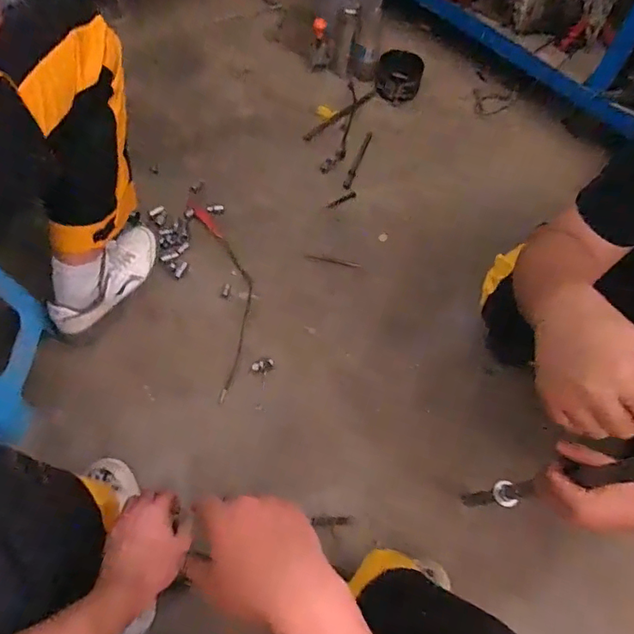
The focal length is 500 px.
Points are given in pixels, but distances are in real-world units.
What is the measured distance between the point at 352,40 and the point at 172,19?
624mm

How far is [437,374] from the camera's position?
109.1 centimetres

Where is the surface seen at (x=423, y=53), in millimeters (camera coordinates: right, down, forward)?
(317, -788, 1484)

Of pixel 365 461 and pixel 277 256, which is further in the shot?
pixel 277 256

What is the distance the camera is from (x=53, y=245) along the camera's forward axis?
2.800ft

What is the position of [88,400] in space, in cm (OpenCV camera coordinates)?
(-43.1, 15.8, 93.5)

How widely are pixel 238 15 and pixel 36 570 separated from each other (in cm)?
172.6

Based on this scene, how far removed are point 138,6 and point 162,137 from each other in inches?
22.93

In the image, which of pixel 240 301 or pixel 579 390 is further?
pixel 240 301

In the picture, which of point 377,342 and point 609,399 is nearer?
point 609,399

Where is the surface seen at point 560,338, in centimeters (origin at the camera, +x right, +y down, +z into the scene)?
(20.2, 1.8, 41.2)

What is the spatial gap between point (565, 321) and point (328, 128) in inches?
44.43

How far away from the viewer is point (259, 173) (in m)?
1.311

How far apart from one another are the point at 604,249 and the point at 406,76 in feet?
3.460

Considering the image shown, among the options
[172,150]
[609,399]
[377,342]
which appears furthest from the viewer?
[172,150]

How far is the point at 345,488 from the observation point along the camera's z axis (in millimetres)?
1034

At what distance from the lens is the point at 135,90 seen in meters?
1.323

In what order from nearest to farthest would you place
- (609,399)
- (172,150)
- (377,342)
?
(609,399), (377,342), (172,150)

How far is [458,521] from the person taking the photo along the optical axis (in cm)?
95.6

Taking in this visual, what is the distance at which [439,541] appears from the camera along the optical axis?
37.60 inches

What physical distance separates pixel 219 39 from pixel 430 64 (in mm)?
664

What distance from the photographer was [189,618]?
82.7 centimetres

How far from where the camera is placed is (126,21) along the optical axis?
1534 mm
